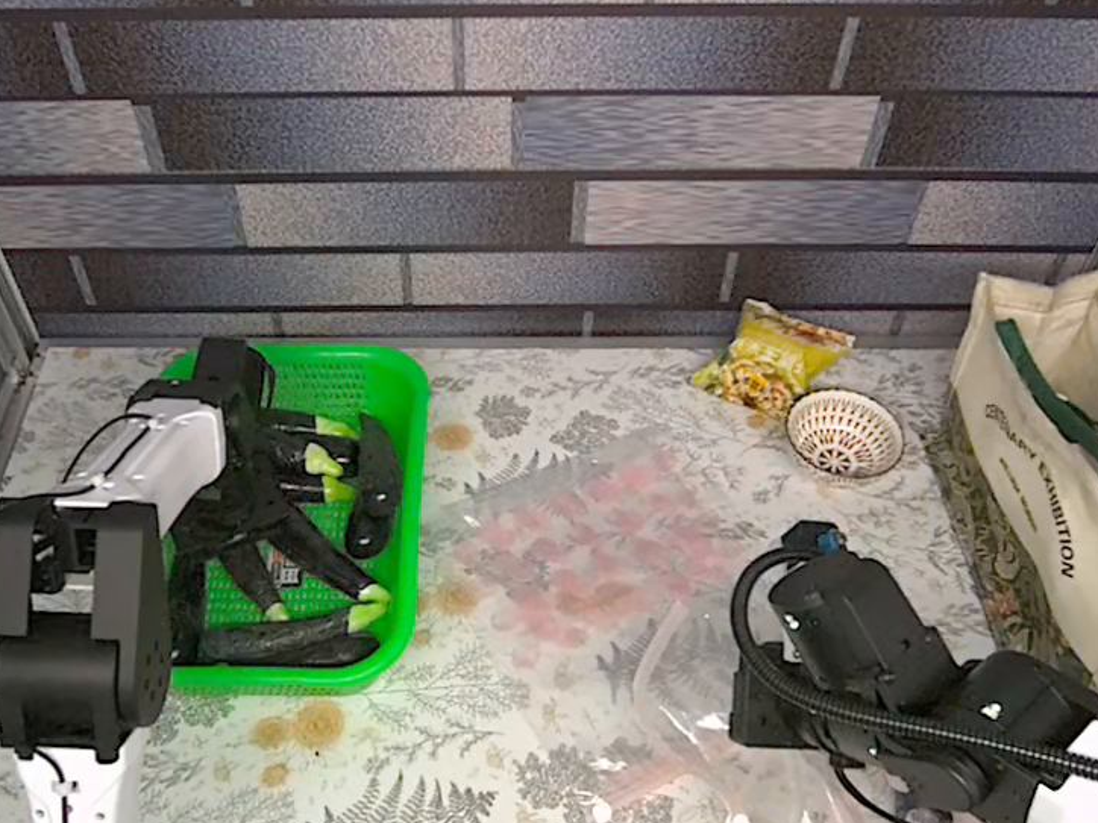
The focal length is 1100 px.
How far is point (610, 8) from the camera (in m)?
0.977
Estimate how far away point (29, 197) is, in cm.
112.1
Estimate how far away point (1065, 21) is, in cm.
98.8
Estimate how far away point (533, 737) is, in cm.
94.4
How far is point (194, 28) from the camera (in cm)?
98.2
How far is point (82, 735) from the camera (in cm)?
60.0
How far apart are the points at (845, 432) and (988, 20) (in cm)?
40.3
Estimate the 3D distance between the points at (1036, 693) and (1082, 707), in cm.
2.1
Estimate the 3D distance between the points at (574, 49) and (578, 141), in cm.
9.6
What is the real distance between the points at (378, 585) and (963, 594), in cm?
54.8
